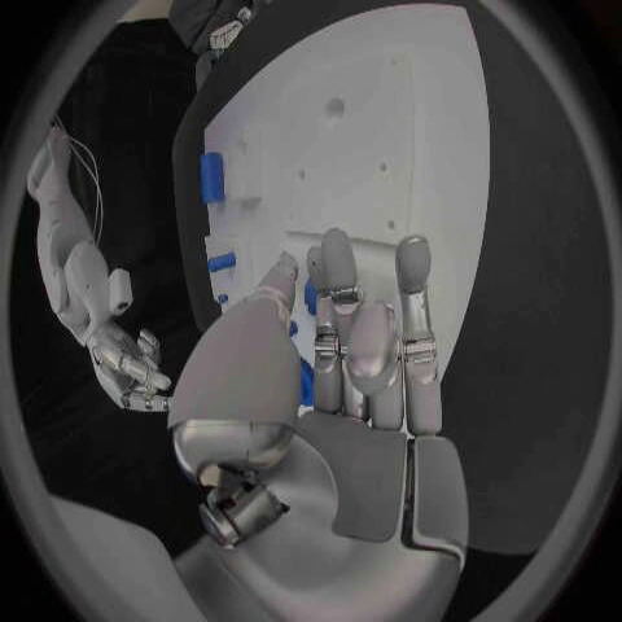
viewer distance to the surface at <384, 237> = 10.8 centimetres
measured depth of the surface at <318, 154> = 11.7 centimetres
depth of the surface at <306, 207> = 13.9 centimetres
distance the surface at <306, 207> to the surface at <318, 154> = 3.7 centimetres
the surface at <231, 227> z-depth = 23.3 centimetres
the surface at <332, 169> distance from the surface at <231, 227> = 18.1 centimetres
